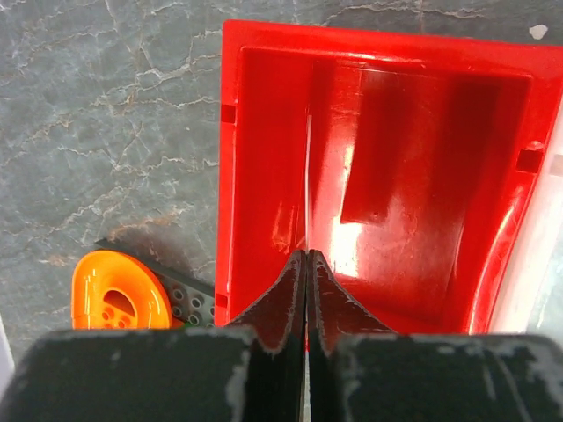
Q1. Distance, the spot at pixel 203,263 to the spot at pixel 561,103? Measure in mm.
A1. 243 mm

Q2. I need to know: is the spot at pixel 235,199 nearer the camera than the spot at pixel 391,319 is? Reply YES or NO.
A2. YES

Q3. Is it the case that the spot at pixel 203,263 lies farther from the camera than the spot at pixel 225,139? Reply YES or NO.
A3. YES

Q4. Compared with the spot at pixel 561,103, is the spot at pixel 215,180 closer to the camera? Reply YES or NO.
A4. NO

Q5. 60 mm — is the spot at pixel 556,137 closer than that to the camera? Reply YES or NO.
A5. NO

